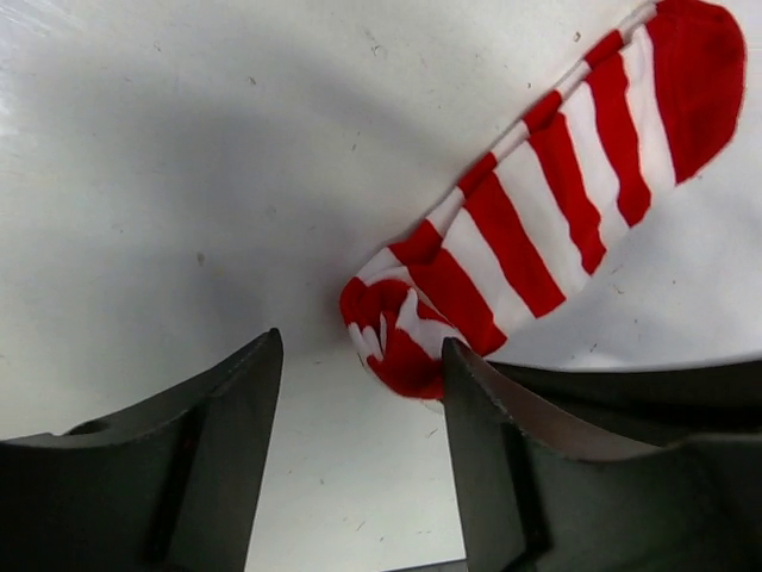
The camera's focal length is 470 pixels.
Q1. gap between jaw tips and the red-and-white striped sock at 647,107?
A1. 5.6 inches

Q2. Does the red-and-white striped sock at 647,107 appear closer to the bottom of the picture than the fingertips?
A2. no

